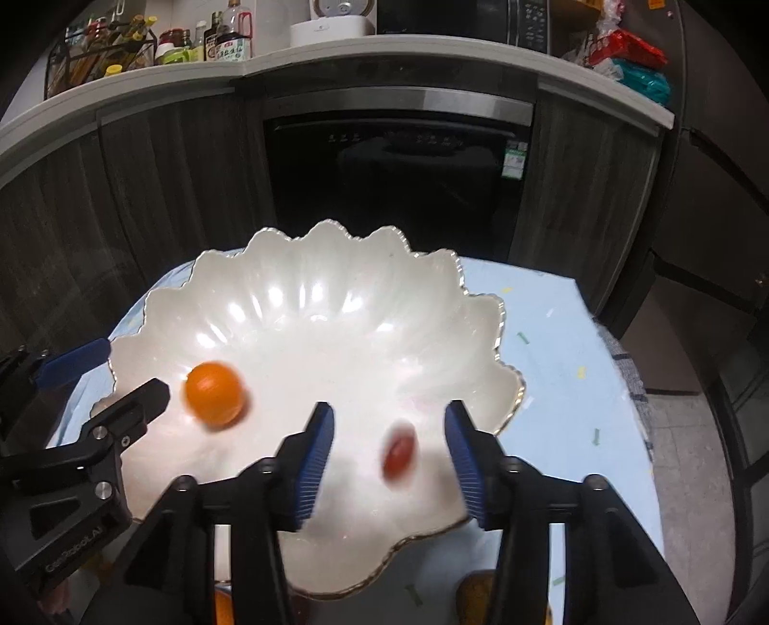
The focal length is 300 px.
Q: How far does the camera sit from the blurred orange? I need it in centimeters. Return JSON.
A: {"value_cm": 16}
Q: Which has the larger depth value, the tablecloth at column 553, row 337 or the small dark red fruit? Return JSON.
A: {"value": "tablecloth"}
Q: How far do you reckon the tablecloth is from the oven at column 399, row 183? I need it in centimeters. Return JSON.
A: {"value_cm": 49}
